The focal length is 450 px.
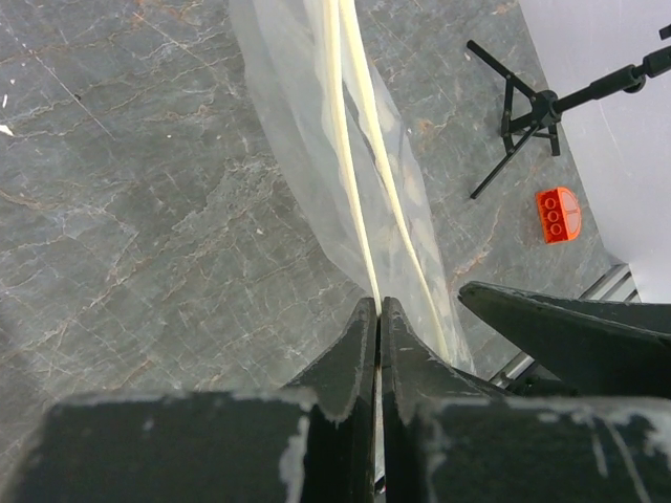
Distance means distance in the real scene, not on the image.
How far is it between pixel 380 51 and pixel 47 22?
0.867 feet

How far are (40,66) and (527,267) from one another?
0.472 meters

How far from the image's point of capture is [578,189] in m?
0.584

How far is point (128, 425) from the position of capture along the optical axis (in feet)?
0.112

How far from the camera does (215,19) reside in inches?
14.00

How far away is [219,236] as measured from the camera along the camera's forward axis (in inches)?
13.11

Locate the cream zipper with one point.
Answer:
(341,157)

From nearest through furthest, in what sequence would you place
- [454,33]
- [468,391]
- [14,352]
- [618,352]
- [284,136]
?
[468,391]
[618,352]
[14,352]
[284,136]
[454,33]

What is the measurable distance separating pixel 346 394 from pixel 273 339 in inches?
10.77

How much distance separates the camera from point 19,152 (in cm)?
28.3

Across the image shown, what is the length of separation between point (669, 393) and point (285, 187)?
0.288 metres

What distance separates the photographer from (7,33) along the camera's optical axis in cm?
28.9

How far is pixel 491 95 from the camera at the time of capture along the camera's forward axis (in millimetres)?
516

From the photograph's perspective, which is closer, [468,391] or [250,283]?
[468,391]

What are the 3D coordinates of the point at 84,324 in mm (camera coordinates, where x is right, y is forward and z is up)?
(-148, 285, -43)

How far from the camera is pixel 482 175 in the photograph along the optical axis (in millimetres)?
487

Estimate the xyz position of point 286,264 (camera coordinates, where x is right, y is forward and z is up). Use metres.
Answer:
(-0.037, 0.356, -0.010)

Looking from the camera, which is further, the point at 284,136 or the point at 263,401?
the point at 284,136
